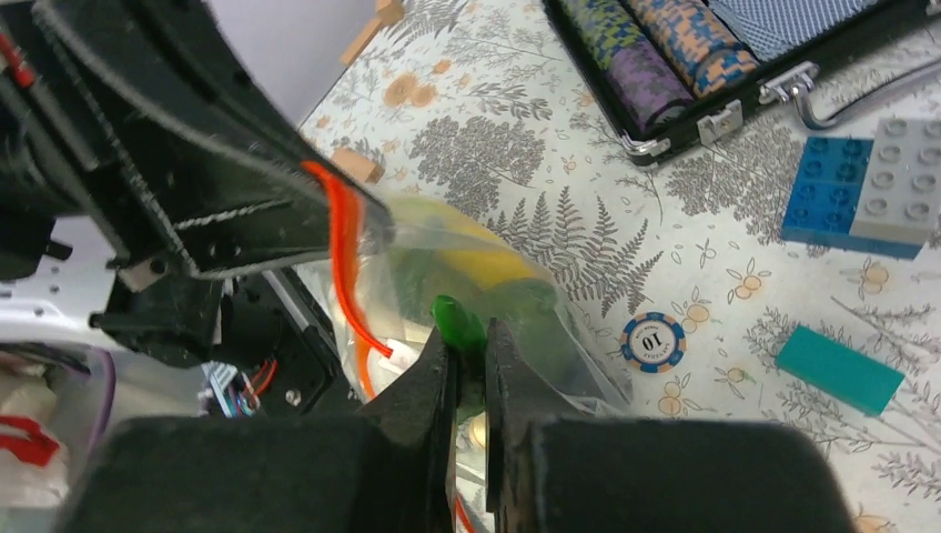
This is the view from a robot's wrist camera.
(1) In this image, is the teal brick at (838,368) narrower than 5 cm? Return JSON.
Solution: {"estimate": true}
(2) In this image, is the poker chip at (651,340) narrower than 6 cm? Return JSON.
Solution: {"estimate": true}
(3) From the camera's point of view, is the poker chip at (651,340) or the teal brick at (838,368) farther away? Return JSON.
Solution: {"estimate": "poker chip"}
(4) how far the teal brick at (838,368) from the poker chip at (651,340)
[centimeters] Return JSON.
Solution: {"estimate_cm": 9.7}
